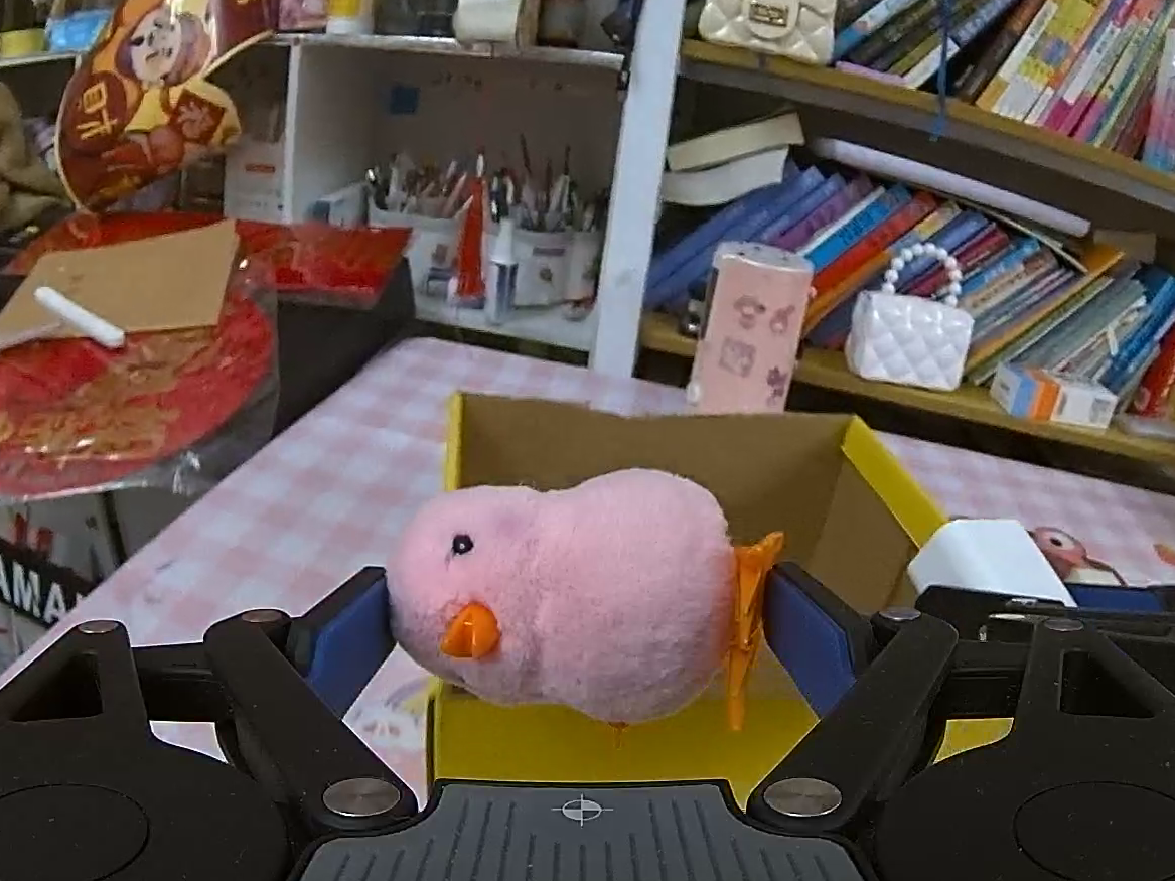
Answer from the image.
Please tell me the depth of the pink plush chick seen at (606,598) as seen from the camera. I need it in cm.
12.4 centimetres
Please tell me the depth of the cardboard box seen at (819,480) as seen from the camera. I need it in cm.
43.4 centimetres
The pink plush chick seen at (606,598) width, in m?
0.042 metres
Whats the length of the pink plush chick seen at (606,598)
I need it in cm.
6.7 centimetres
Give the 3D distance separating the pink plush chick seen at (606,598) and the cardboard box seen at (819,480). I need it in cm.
33.8 centimetres
